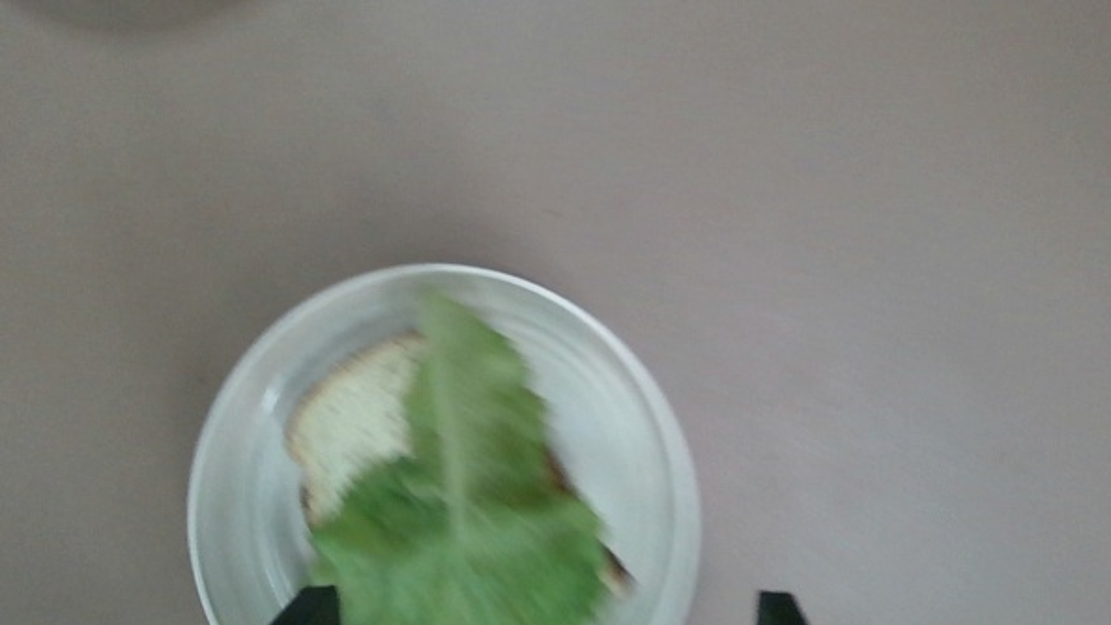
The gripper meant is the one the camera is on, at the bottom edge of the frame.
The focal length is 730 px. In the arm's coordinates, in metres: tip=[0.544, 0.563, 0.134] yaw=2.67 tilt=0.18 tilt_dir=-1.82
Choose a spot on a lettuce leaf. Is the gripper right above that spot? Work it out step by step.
Lettuce leaf: at (462, 560)
Going straight down, the gripper lands at: (585, 520)
Offset right in the picture ~ -0.044 m
Offset up in the picture ~ -0.012 m
Picture right, in the arm's axes = (cos(yaw), sin(yaw)) = (cos(2.67), sin(2.67)) = (-0.891, 0.454)
Picture up, in the arm's axes = (-sin(yaw), cos(yaw)) = (-0.454, -0.891)
Move = offset right * picture right + offset up * picture up = -0.044 * (-0.891, 0.454) + (-0.012) * (-0.454, -0.891) = (0.045, -0.009) m
Target = tip + move = (0.544, 0.563) + (0.045, -0.009) = (0.589, 0.554) m
Distance to move = sqrt(0.045**2 + (-0.009)**2) = 0.046 m
Lined up (within 0.02 m)? 0.046 >= 0.02, so no
